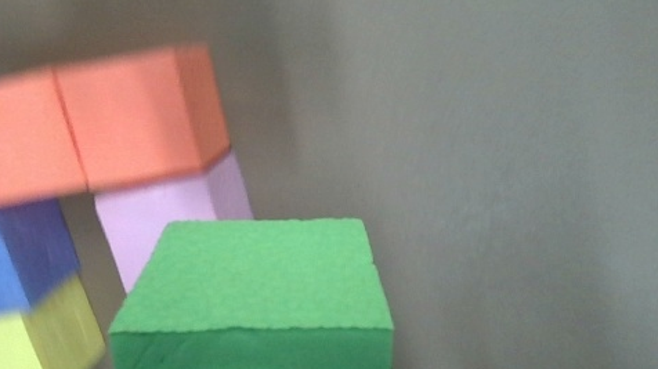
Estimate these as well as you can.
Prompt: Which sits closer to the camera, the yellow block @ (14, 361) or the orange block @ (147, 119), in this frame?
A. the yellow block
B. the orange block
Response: B.

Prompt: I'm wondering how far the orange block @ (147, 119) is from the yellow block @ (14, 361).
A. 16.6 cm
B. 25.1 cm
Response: A.

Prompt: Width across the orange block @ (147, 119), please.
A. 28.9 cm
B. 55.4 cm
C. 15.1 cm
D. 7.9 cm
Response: D.

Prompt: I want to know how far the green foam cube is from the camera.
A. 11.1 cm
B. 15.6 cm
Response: A.

